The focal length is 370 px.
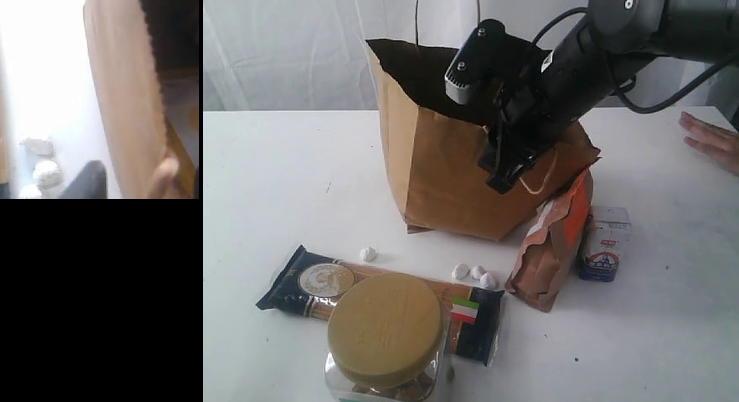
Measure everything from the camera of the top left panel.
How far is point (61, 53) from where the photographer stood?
0.317 meters

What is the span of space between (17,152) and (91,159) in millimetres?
56

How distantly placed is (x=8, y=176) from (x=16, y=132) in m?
0.033

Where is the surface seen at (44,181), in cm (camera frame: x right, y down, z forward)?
(-4.0, 6.1, 28.8)

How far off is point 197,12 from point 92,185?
21.0 cm

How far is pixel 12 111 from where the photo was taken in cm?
30.2

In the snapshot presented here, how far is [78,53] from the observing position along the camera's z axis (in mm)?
318

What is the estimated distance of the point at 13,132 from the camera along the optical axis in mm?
299

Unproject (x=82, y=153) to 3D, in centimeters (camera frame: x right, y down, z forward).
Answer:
(-1.3, 4.3, 30.3)

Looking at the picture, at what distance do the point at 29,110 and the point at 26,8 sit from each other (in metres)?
0.086

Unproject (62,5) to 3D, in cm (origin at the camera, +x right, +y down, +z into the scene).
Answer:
(-3.1, -8.0, 32.5)

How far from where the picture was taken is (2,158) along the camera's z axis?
0.284 m

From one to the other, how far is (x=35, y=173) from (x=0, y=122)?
4.6 centimetres

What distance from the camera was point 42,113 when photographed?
1.000 feet

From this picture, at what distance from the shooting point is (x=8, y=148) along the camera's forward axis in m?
0.294

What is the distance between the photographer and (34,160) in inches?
11.68

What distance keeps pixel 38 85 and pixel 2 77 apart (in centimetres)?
2.8

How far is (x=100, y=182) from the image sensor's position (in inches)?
4.12
